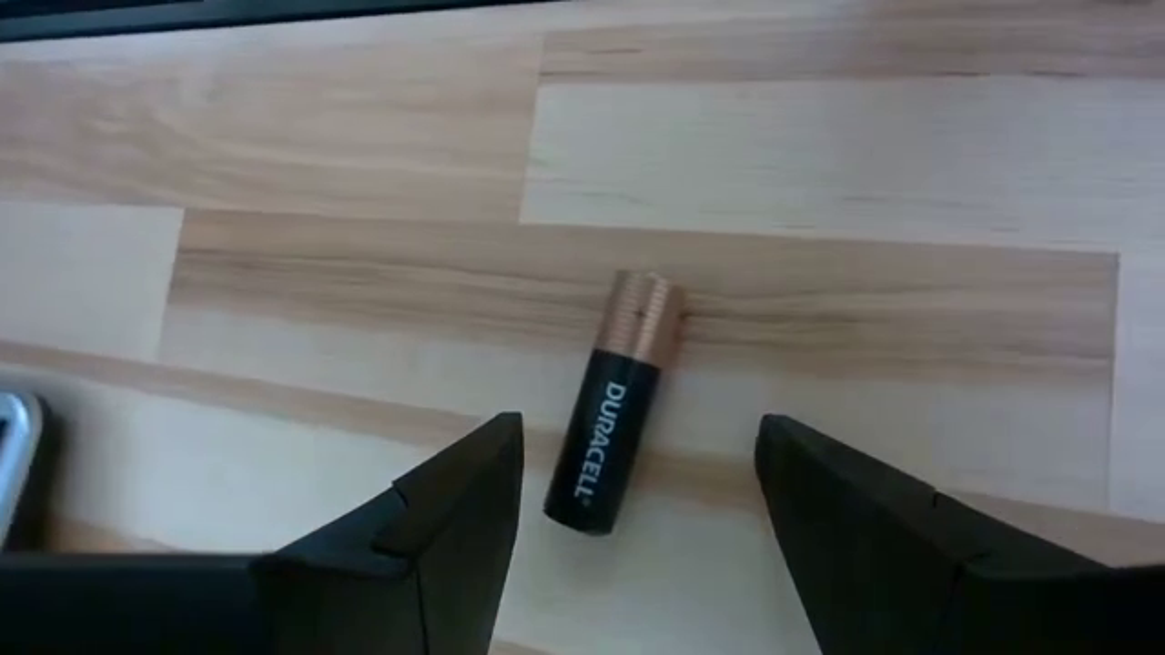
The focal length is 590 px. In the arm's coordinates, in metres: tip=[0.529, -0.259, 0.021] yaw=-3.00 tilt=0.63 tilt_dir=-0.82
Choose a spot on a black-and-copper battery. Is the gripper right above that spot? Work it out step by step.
Black-and-copper battery: at (610, 401)
Spot straight below the gripper: (642, 437)
Error right in the picture: about -0.003 m
Error up in the picture: about 0.006 m
Picture right, in the arm's axes = (cos(yaw), sin(yaw)) = (cos(-3.00), sin(-3.00)) = (-0.990, -0.141)
Picture up, in the arm's axes = (-sin(yaw), cos(yaw)) = (0.141, -0.990)
Move = error right * picture right + error up * picture up = -0.003 * (-0.990, -0.141) + 0.006 * (0.141, -0.990) = (0.004, -0.006) m
Target = tip + move = (0.529, -0.259) + (0.004, -0.006) = (0.533, -0.265) m
Length of the move = sqrt(0.004^2 + (-0.006)^2) = 0.007 m
Lined up (within 0.02 m)? 0.007 < 0.02, so yes
